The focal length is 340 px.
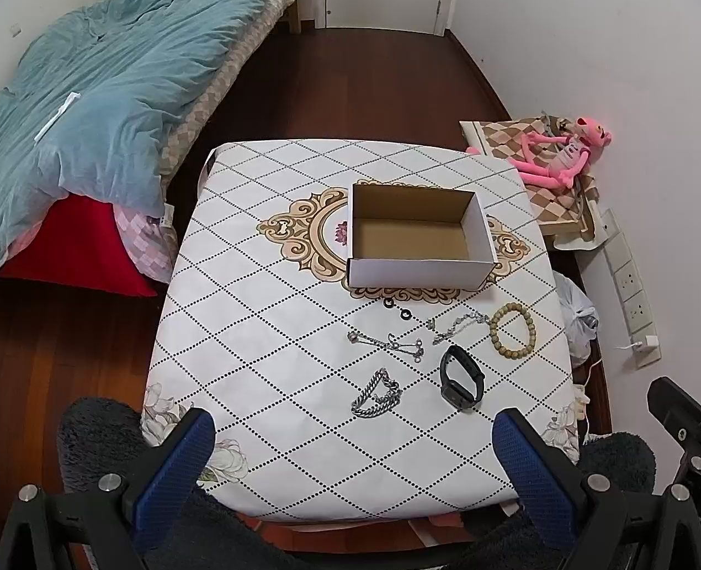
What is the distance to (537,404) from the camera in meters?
0.367

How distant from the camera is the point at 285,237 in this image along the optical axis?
1.556 feet

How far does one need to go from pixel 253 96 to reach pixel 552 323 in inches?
62.02

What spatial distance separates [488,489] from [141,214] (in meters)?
0.683

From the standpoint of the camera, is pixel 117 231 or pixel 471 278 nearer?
pixel 471 278

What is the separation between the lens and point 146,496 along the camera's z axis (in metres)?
0.058

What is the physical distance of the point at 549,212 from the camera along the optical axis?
82.2 cm

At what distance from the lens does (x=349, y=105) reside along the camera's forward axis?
54.25 inches

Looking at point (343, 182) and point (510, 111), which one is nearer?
point (343, 182)

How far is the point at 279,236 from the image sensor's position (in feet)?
1.559

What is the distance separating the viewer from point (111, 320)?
873mm

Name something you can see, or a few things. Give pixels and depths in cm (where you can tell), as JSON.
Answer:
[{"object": "wooden bead bracelet", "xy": [512, 323]}, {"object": "open cardboard box", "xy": [418, 238], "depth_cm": 47.9}, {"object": "chunky silver bracelet", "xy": [377, 395]}, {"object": "black band", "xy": [461, 379]}, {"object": "table", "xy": [250, 323], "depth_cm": 41.0}, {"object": "thin silver chain", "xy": [389, 344]}]

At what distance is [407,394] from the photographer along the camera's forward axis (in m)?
0.375

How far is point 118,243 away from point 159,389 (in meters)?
0.368

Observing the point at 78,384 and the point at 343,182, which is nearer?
the point at 343,182

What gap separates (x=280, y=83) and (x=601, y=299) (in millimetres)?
1661

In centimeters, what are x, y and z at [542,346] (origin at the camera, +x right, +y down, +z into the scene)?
(26.3, 8.0, 40.5)

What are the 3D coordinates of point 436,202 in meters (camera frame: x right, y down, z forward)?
(0.121, -0.118, 0.460)
